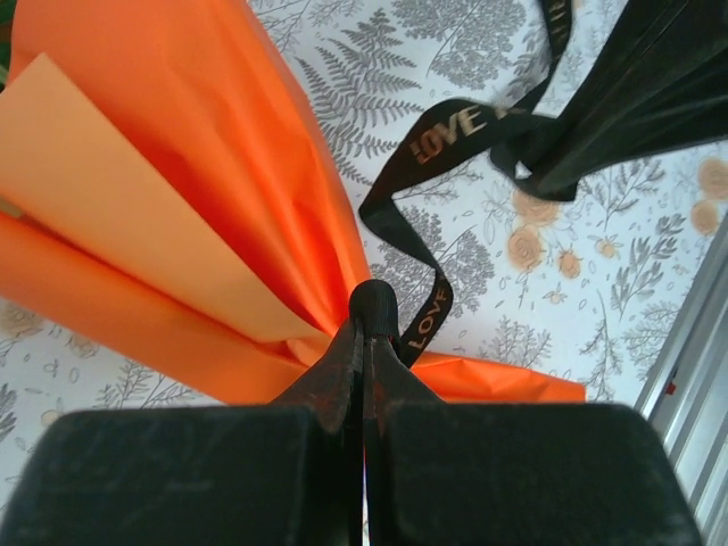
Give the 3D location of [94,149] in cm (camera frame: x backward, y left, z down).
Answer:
(-15.4, 9.2, -4.3)

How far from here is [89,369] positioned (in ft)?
0.856

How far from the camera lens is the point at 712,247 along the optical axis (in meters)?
0.371

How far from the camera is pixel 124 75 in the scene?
20.1 centimetres

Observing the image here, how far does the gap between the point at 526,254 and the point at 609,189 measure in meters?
0.098

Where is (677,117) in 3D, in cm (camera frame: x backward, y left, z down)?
(-14.9, -10.7, -5.3)

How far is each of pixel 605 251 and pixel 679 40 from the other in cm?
25.5

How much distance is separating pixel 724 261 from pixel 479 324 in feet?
0.766

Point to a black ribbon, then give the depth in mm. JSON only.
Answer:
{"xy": [427, 137], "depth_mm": 170}

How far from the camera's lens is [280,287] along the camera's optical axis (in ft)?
0.734

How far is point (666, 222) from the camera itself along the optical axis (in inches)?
14.37

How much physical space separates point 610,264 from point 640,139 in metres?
0.220

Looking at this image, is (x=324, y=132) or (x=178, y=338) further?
(x=324, y=132)

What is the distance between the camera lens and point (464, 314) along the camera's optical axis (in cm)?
31.5

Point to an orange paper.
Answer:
[171, 171]

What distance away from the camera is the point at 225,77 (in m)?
0.215

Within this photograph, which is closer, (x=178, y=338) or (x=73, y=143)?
(x=73, y=143)

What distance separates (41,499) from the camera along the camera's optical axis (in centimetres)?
3.0

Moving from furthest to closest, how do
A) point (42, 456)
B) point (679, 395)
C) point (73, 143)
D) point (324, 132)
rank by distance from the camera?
point (679, 395), point (324, 132), point (73, 143), point (42, 456)
